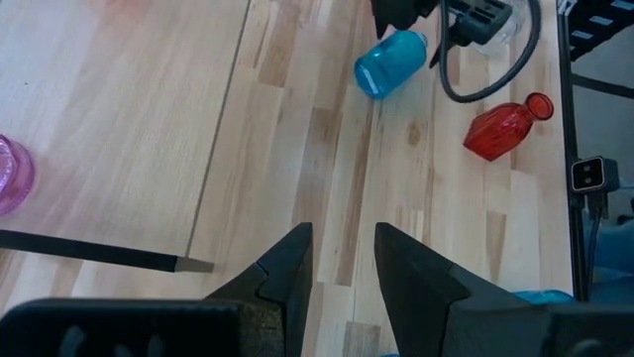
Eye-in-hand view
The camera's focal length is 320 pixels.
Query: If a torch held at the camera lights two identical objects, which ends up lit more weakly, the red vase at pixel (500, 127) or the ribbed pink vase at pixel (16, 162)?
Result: the red vase
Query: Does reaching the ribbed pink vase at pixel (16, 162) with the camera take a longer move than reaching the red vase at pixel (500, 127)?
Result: no
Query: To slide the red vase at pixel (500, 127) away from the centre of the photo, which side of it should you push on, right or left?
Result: left
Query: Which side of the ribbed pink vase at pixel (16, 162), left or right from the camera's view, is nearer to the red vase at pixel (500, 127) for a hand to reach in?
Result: right
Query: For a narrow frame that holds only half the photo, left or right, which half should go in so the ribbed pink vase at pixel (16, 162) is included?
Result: left
